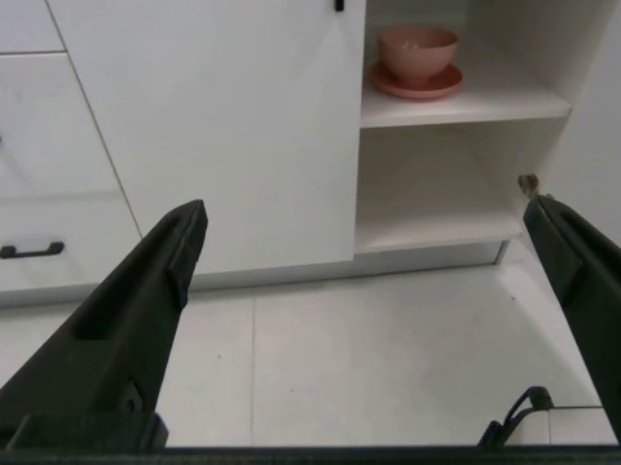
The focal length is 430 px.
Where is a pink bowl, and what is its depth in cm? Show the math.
Location: (405, 53)
Edges: (381, 54), (453, 54)
Apparent size = 453 - 381 = 72 px
Physical size ~ 12.7 cm
Distance from the camera = focal length * physical size / apparent size = 430 * 12.7 / 72 = 75.8 cm
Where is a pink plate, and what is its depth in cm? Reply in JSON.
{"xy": [441, 84], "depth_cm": 75.6}
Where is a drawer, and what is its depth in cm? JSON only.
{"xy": [10, 96], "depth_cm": 58.0}
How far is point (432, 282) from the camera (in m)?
0.96
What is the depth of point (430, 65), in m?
0.74
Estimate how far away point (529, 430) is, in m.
0.48
